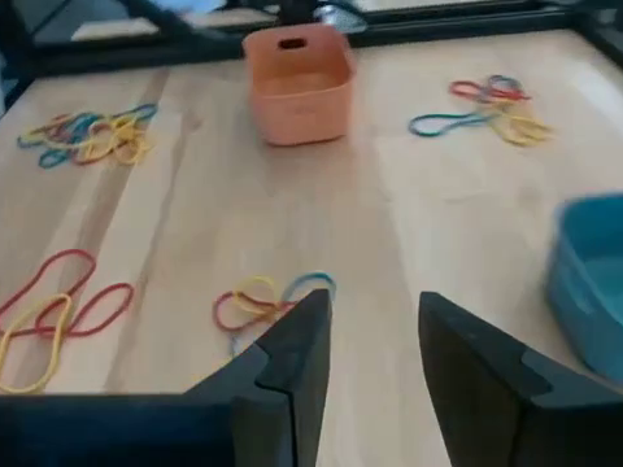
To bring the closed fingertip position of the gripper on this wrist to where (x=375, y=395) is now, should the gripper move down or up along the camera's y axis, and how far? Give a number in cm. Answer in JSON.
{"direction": "down", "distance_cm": 7.4}

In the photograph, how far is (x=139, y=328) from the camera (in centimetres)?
28.8

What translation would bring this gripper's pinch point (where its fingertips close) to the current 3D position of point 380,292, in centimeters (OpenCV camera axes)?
(3.1, 2.1, 18.0)

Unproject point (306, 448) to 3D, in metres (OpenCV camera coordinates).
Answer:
(-0.001, 0.037, 0.072)

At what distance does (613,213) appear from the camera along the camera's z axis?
25.3cm

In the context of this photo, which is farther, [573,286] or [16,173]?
[16,173]

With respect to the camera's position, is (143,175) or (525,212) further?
(143,175)

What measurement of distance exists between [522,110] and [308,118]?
22.5 cm

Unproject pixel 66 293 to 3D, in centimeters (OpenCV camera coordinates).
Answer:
(-17.8, 4.4, 31.6)

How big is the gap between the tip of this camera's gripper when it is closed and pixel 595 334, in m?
0.173

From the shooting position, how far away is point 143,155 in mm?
431

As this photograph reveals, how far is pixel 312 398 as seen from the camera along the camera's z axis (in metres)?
0.073

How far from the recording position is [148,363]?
27.0 centimetres

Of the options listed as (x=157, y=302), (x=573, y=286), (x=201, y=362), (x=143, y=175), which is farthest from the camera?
(x=143, y=175)

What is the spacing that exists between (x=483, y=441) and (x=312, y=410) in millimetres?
29

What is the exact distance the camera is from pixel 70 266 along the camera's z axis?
33.5 centimetres

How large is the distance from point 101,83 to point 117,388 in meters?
0.433

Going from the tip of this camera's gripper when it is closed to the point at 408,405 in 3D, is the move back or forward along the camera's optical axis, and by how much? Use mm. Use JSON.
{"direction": "forward", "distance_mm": 125}

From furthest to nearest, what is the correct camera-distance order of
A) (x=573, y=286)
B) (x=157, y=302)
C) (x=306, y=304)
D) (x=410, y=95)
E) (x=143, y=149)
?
1. (x=410, y=95)
2. (x=143, y=149)
3. (x=157, y=302)
4. (x=573, y=286)
5. (x=306, y=304)

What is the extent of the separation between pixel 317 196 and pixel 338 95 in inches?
3.69

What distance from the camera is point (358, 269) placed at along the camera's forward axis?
11.93 inches

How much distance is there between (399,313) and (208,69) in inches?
16.83

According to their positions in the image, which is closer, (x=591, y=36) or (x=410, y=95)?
(x=410, y=95)

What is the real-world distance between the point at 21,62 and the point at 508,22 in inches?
25.17

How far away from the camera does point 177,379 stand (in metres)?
0.260

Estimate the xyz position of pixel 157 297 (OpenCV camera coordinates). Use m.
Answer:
(-0.109, 0.046, 0.305)

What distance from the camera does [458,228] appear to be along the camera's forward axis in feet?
1.048
